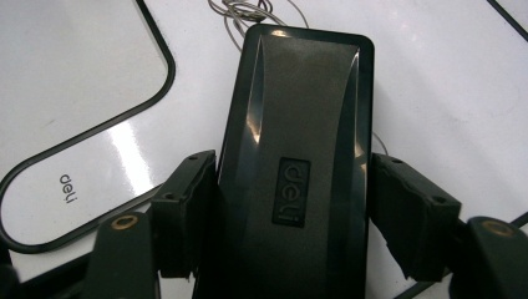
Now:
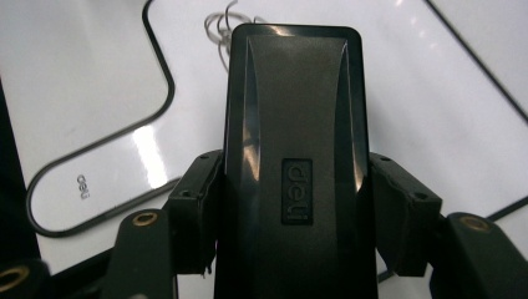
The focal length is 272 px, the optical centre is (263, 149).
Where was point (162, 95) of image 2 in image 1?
[160, 76]
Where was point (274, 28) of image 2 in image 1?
moved
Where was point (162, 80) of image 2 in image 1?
[159, 59]
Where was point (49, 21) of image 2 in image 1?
out of view
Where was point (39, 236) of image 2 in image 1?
[13, 253]
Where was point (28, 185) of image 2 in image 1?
out of view
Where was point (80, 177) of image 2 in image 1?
[63, 176]
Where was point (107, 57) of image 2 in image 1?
[91, 35]
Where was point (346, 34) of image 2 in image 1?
moved
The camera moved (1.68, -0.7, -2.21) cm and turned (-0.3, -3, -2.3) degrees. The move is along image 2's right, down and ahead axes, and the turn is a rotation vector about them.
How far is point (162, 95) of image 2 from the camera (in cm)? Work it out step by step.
In image 1: (160, 76)
Lens distortion: small
Without the rotation = (160, 76) rotated by (0.3, 3, 2.3) degrees = (179, 72)
Disparity in y = 72 − 95 = -23 px
Pixels from centre = 72 − 149 = -77 px
Depth = (focal length × move down − pixels from centre × move ahead) / disparity = (272 × (-0.7) − (-77) × (-2.21)) / (-23) = (-190.4 − 170.17) / (-23) = -360.57 / (-23) = 15.7 cm
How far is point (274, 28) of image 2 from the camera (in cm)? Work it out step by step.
In image 1: it moved, so can't triangulate
Depth ≈ 9.0 cm
